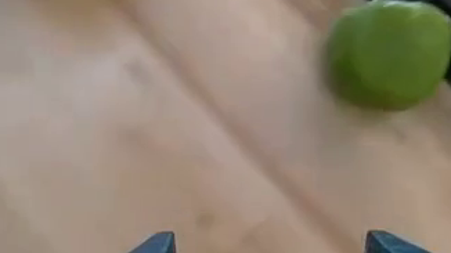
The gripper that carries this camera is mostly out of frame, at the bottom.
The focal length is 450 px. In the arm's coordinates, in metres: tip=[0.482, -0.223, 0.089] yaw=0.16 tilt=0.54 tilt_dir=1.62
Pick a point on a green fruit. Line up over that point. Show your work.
Green fruit: at (392, 36)
Where the gripper would land: (248, 252)
Error right in the picture: about 0.053 m
Error up in the picture: about 0.083 m
Picture right, in the arm's axes = (cos(yaw), sin(yaw)) = (cos(0.16), sin(0.16)) = (0.987, 0.159)
Picture up, in the arm's axes = (-sin(yaw), cos(yaw)) = (-0.159, 0.987)
Move = error right * picture right + error up * picture up = 0.053 * (0.987, 0.159) + 0.083 * (-0.159, 0.987) = (0.039, 0.090) m
Goal = tip + move = (0.482, -0.223) + (0.039, 0.090) = (0.521, -0.133) m
Length of the move = sqrt(0.039^2 + 0.090^2) = 0.098 m
Already lined up (within 0.02 m)? 0.098 >= 0.02, so no
